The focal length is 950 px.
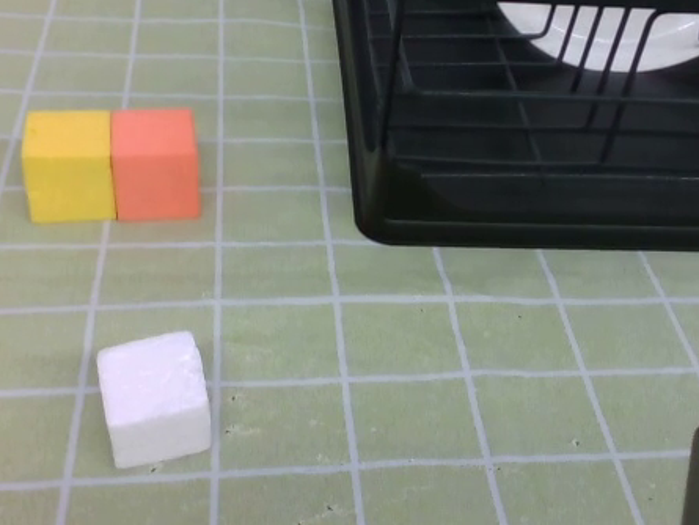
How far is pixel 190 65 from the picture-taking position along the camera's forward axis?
1.783ft

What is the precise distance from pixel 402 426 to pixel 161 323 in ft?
0.354

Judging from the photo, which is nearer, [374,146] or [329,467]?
[329,467]

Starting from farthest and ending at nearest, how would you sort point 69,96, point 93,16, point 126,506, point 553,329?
1. point 93,16
2. point 69,96
3. point 553,329
4. point 126,506

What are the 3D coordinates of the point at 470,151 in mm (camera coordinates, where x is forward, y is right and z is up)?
(459, 59, 54)

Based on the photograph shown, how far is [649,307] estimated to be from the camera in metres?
0.407

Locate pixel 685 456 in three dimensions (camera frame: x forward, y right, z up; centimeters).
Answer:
(34.6, 12.4, -7.1)

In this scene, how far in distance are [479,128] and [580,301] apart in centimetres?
11.1

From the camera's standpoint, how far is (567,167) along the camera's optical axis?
1.376ft

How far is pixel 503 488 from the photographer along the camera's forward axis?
0.332 metres

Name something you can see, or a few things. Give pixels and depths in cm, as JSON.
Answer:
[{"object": "yellow cube", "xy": [66, 165], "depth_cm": 41.1}, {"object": "orange cube", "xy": [156, 162], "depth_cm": 41.5}, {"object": "small white cube", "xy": [156, 398], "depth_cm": 31.9}]

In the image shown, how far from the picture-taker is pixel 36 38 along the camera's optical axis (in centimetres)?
55.8

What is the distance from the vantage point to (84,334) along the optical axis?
1.245ft

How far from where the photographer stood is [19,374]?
363 mm

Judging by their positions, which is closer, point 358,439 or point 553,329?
point 358,439

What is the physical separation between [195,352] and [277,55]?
0.272 metres

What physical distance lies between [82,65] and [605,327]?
323mm

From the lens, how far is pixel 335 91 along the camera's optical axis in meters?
0.531
